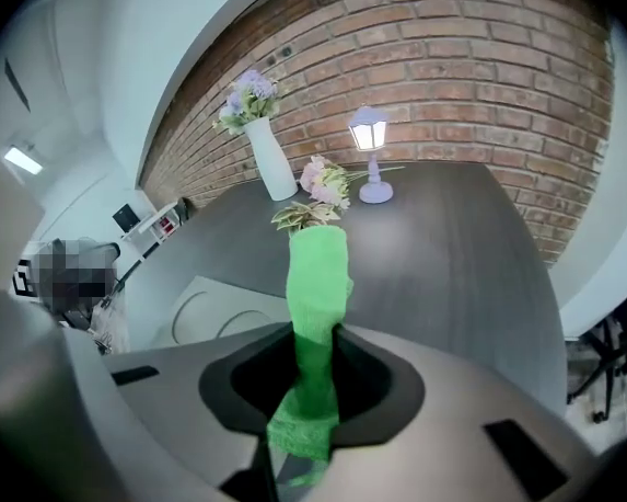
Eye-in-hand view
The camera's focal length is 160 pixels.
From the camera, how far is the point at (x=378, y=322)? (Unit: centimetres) 16.8 centimeters
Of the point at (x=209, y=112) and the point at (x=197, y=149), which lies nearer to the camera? the point at (x=209, y=112)
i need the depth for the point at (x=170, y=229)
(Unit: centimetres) 191.8 centimeters
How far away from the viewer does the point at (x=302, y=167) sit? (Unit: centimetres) 64.4 centimeters
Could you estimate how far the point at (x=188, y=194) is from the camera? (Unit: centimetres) 140.0 centimeters
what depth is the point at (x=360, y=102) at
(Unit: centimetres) 37.9 centimeters
